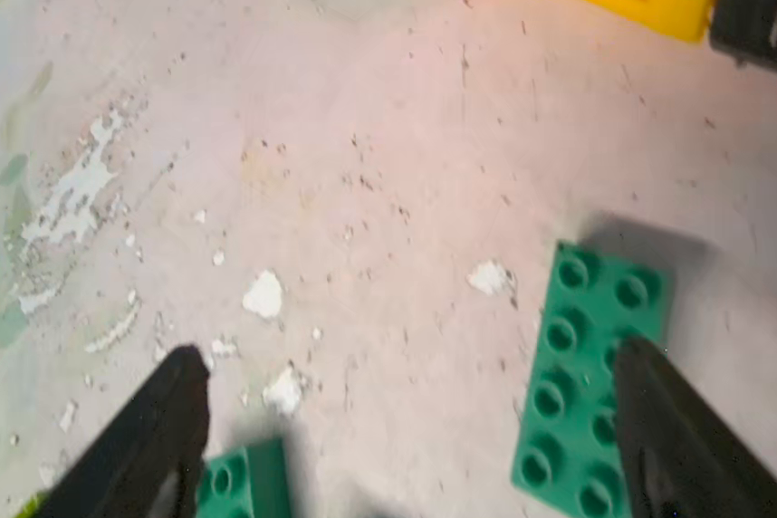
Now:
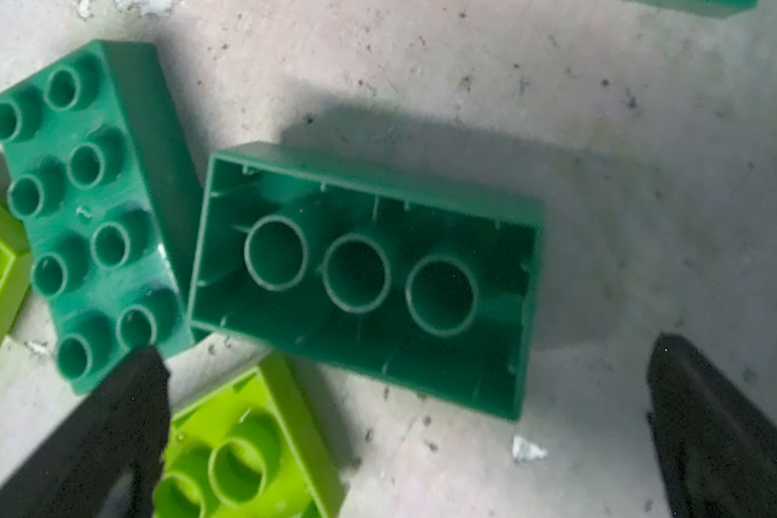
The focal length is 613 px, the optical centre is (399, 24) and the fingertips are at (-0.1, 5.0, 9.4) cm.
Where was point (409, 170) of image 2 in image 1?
out of view
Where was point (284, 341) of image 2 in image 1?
out of view
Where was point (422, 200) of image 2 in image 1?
out of view
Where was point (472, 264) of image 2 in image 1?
out of view
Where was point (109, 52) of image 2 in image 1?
[250, 456]
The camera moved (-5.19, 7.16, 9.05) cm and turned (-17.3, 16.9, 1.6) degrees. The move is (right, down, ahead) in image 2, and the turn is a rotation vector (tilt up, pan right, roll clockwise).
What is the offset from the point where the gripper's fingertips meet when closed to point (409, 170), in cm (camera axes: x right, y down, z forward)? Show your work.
In image 1: out of view, so can't triangulate
Depth: about 13.3 cm
Right of the camera: about 0.2 cm
Down from the camera: about 3.0 cm
From the fingertips = (right, down, depth) - fingertips = (0.2, 3.0, 13.3) - (-0.1, 5.0, 9.4) = (0.3, -2.0, 3.9) cm
Between the fingers? no
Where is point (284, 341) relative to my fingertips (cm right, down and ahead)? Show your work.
In image 1: out of view, so can't triangulate
Depth: about 11.3 cm
Right of the camera: about -2.1 cm
Down from the camera: about 5.5 cm
From the fingertips = (right, down, depth) - fingertips = (-2.1, 5.5, 11.3) - (-0.1, 5.0, 9.4) = (-2.0, 0.5, 1.9) cm
Between the fingers? maybe
